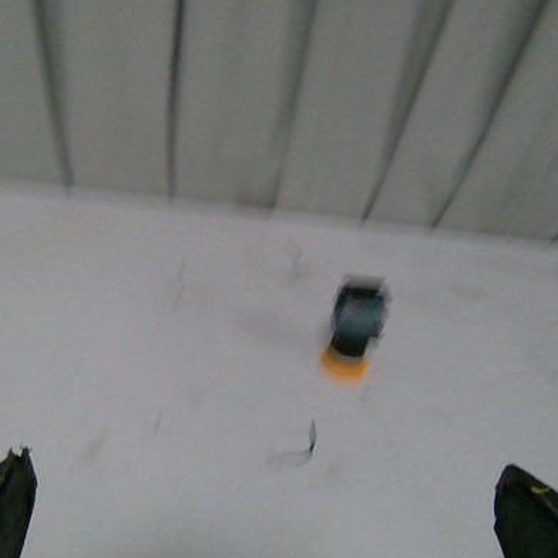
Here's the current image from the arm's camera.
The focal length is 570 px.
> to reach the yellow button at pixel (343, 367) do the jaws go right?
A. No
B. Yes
B. Yes
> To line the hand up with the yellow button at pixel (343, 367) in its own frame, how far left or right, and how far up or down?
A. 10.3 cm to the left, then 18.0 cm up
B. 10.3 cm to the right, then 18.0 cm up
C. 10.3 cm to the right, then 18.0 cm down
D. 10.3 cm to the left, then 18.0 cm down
C. 10.3 cm to the right, then 18.0 cm down
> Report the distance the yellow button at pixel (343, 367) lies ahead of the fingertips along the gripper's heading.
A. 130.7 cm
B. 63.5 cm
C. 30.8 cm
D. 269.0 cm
C. 30.8 cm
